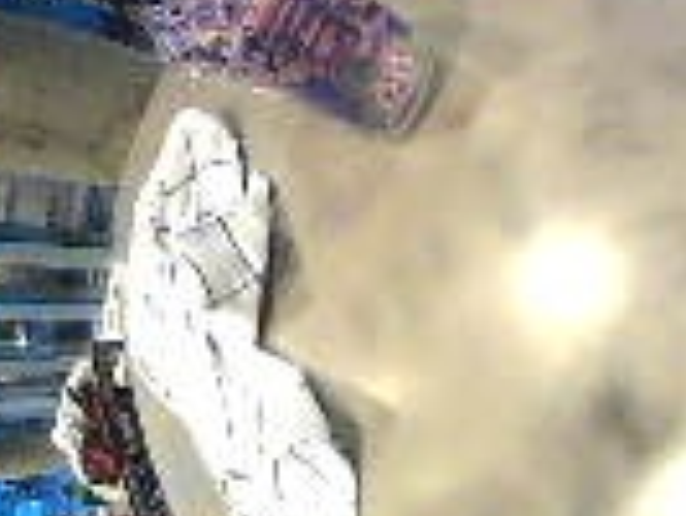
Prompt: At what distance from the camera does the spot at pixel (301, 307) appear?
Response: roughly 31.3 cm

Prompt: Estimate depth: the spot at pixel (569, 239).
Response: roughly 15.5 cm

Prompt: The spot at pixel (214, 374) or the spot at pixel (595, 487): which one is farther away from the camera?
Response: the spot at pixel (214, 374)

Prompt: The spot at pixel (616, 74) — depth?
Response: roughly 14.2 cm

